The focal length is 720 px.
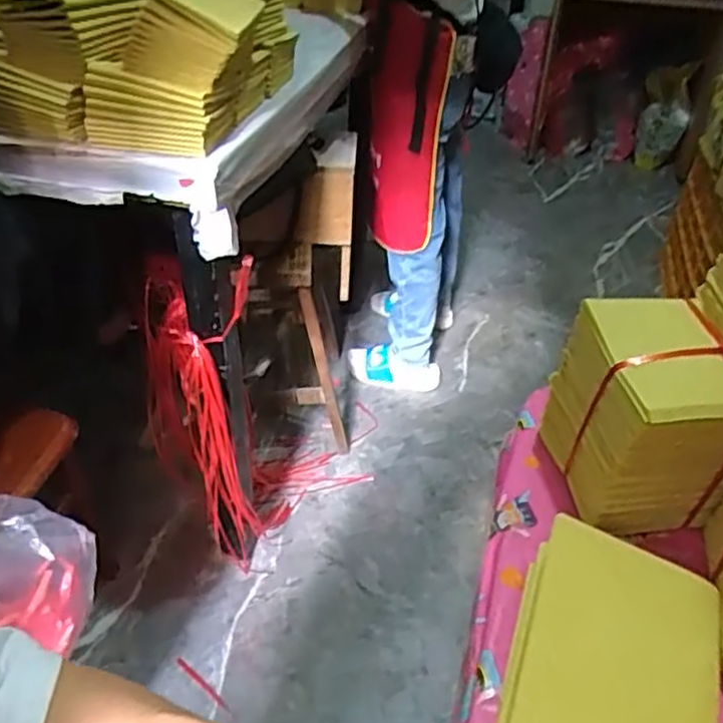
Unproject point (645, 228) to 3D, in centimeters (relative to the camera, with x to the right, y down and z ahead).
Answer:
(88.8, -41.8, 228.9)

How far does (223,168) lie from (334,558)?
0.84 m

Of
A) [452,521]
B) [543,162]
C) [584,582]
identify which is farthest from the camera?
[543,162]

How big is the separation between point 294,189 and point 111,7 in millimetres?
512

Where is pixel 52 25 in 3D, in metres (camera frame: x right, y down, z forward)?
(-0.396, -0.431, 0.905)

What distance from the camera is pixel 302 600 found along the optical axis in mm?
1341

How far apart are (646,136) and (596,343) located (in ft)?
7.44

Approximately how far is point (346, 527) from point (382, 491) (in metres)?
0.12

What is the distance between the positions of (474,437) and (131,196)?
969 mm

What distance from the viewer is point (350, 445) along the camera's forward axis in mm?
1606

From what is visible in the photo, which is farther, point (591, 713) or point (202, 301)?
point (202, 301)

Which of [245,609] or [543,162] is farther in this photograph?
[543,162]

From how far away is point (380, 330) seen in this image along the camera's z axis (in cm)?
197.4

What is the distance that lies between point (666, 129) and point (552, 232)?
73.3 cm

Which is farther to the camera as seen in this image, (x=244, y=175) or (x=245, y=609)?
(x=245, y=609)

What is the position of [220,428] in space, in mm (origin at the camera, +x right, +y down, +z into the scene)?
(-227, 108, 1148)

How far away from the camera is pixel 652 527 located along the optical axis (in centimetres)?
55.5

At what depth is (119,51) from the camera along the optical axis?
0.87 metres

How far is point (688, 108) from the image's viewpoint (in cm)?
243.1

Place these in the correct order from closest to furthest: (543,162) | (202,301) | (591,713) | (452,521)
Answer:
(591,713) < (202,301) < (452,521) < (543,162)

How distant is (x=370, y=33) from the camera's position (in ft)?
4.39

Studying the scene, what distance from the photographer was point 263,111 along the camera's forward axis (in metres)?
0.98

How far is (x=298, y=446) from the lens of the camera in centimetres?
161.5
